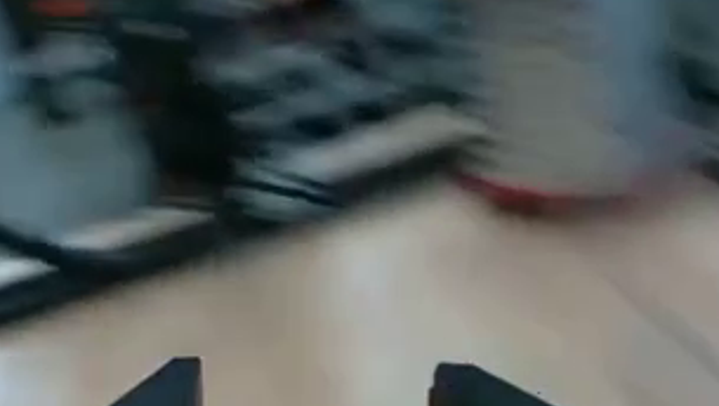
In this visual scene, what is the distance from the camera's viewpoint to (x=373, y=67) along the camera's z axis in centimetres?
229.5

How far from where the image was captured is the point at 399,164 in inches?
29.84

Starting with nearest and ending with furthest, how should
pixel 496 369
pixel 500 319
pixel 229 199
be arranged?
pixel 496 369, pixel 500 319, pixel 229 199

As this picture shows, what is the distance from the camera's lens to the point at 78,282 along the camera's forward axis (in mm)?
699

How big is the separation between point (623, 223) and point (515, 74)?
13.2cm

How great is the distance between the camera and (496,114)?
0.607m

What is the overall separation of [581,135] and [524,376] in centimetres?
19.1

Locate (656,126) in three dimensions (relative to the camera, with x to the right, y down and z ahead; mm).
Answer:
(202, -52, 571)

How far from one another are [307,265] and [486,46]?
22.4cm

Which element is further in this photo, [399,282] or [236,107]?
[236,107]

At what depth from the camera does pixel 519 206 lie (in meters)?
0.613

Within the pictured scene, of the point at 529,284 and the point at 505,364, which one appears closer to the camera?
the point at 505,364

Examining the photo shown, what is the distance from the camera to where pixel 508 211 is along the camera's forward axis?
2.116 feet

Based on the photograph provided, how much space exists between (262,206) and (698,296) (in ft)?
1.218

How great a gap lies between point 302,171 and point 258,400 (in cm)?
32.7

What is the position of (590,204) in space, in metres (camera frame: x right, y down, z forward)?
(0.163, 0.002, 0.584)

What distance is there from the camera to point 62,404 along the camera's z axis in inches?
21.40

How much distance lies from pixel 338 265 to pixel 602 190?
0.678 feet

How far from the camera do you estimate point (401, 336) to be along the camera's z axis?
20.50 inches

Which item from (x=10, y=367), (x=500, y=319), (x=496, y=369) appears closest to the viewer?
(x=496, y=369)

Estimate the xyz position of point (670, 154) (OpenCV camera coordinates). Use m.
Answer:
(0.216, -0.033, 0.583)

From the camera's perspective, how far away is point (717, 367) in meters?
0.426

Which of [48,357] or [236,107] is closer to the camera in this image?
[48,357]
